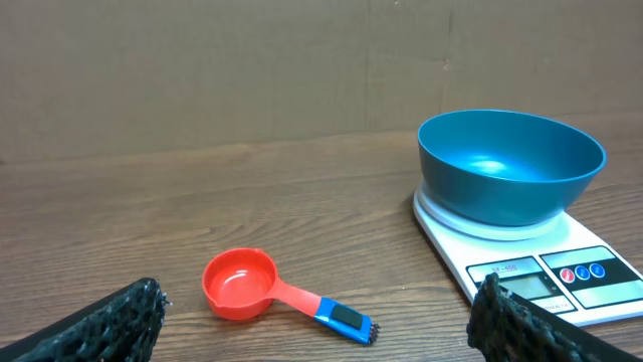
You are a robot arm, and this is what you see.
hand lateral shift for the scoop at (244, 285) (inches) = left 3
the bowl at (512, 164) lateral side relative to the gripper = right
the scale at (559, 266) left/right from fingers (inches) = right 8
